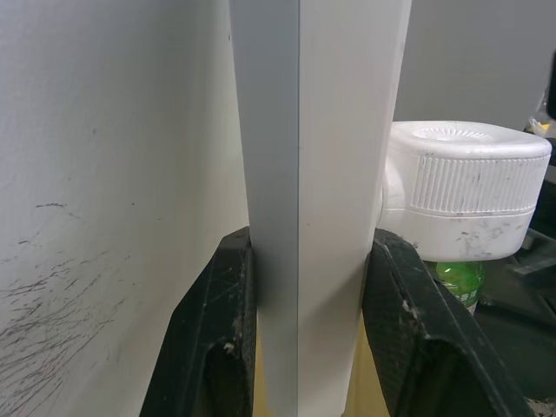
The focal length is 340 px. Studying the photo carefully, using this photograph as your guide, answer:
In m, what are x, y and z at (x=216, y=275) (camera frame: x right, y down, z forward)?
(-0.013, 0.014, 0.070)

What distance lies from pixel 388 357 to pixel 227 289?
0.035 metres

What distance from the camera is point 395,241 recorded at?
7.9cm

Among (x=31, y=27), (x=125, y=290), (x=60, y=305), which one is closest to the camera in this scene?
(x=31, y=27)

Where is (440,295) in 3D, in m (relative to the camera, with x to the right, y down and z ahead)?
(0.030, 0.017, 0.064)

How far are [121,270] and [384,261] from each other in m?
0.075

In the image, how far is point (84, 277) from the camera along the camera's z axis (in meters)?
0.088

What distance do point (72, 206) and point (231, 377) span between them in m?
0.054

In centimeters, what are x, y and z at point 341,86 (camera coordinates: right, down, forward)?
(1.1, -2.1, 6.0)

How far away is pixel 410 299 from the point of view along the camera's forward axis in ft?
0.202

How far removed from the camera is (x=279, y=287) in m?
0.081

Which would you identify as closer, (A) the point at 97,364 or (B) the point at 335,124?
(B) the point at 335,124

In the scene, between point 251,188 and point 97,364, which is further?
point 97,364

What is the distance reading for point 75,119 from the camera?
0.076 metres

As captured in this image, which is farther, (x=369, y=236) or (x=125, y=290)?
(x=125, y=290)

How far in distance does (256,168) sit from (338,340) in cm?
5.2

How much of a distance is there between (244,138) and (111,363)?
0.282 feet

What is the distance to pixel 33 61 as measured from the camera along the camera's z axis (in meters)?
0.064

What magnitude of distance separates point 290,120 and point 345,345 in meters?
0.062

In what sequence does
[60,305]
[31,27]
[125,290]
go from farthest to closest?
[125,290], [60,305], [31,27]

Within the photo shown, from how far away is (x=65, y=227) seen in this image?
0.260ft

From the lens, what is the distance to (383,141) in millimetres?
67

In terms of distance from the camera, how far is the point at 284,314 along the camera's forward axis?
0.085 meters
